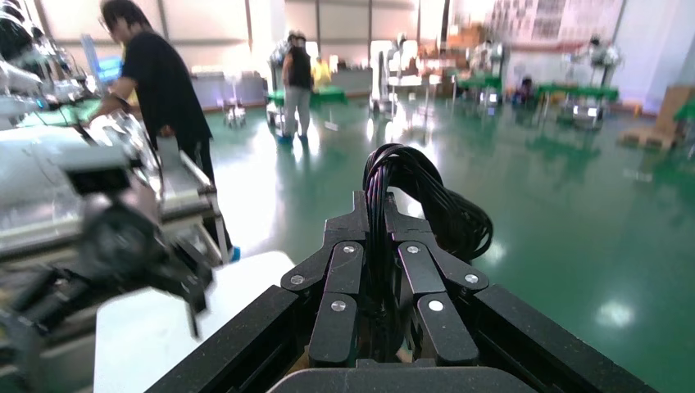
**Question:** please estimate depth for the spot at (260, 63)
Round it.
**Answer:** Approximately 5.1 m

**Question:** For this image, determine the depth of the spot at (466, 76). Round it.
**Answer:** Approximately 5.5 m

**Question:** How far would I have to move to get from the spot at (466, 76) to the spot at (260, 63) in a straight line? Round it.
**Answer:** Approximately 3.1 m

